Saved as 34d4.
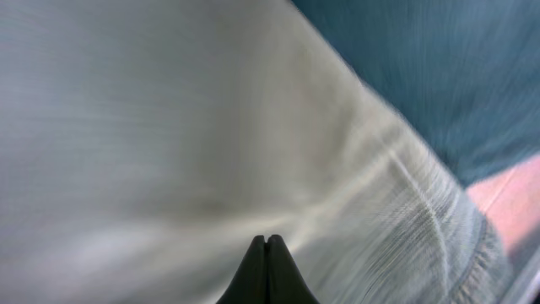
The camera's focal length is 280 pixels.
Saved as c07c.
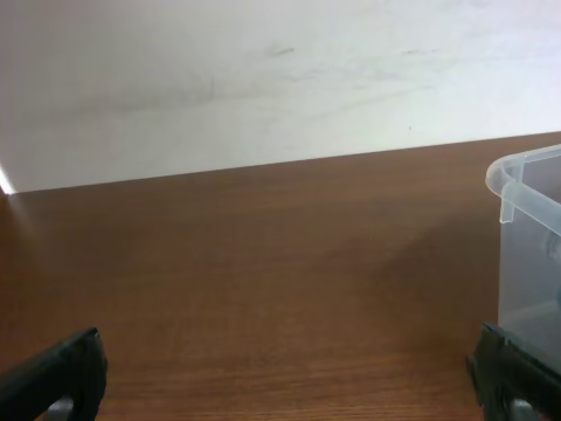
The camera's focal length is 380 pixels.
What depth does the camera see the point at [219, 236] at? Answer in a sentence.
Its depth is about 46.5 cm.
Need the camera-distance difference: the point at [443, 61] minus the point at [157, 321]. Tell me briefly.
About 18.3 cm further away.
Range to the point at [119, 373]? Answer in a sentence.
The depth is 30.9 cm.
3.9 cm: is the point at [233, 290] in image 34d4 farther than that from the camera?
yes
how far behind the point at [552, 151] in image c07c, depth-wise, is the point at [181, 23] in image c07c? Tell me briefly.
Roughly 27.3 cm farther from the camera.
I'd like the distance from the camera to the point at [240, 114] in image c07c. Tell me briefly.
Approximately 59.8 cm.
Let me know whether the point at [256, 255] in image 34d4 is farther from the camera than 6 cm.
yes
